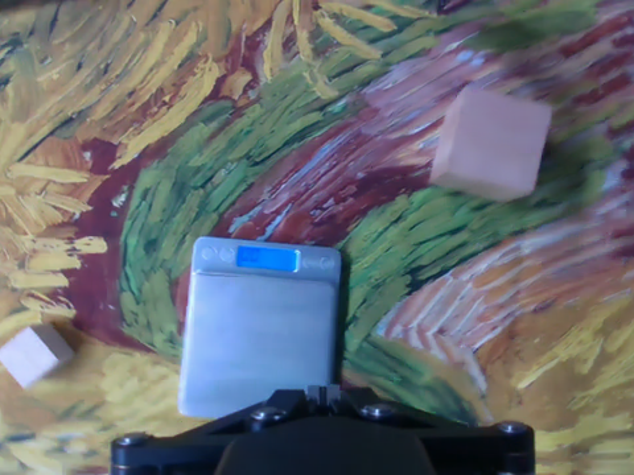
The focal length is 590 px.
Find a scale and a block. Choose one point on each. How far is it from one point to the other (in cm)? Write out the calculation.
Scale: pixel (260, 330), depth ≈ 42.0 cm
Block: pixel (35, 354), depth ≈ 40.1 cm
Difference in the image plane ≈ 14.9 cm
Depth difference = 42.0 - 40.1 = 1.9 cm
Total distance = √(difference in the image plane² + depth difference²) = √(14.9² + 1.9²) = 15.0 cm
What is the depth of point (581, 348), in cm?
43.5
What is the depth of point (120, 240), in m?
0.434
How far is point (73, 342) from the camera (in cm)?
43.0
